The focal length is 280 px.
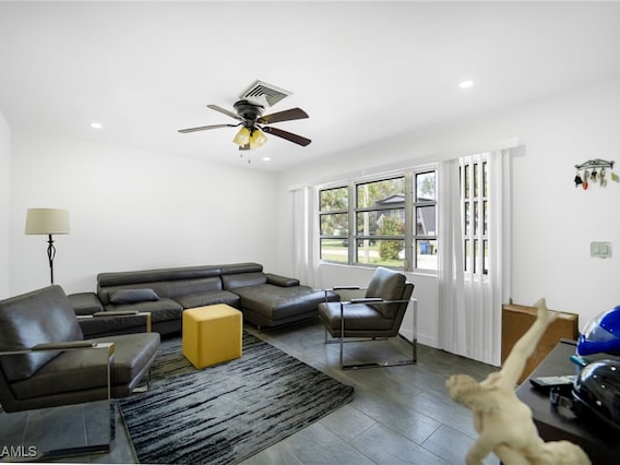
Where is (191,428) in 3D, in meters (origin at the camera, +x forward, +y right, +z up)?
(1.88, -0.79, -1.30)

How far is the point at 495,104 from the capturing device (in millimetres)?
2652

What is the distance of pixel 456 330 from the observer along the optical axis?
121 inches

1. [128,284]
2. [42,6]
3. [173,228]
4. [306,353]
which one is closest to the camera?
[42,6]

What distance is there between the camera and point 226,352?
285 centimetres

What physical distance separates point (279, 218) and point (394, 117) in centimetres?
330

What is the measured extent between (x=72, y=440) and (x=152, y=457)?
1.93 ft

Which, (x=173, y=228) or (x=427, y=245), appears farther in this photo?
(x=173, y=228)

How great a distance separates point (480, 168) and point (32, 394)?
3942 millimetres

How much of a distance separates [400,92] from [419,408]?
2542 millimetres

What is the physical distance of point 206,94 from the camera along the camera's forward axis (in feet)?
8.05

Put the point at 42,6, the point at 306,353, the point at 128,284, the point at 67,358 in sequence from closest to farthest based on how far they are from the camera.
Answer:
the point at 42,6 → the point at 67,358 → the point at 306,353 → the point at 128,284

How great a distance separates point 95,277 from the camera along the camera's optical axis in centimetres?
391

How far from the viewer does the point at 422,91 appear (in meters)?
2.41

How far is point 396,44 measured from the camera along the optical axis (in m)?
1.80

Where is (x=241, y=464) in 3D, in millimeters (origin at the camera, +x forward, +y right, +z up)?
(1596, -384, -1309)

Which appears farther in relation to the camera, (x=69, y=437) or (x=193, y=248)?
(x=193, y=248)

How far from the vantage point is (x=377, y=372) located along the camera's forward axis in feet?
8.62

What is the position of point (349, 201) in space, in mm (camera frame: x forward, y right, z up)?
(4466, 633, 492)

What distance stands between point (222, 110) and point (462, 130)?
2480 millimetres

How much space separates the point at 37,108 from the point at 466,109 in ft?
13.9

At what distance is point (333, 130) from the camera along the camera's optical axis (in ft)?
11.2

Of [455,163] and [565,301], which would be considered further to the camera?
[455,163]
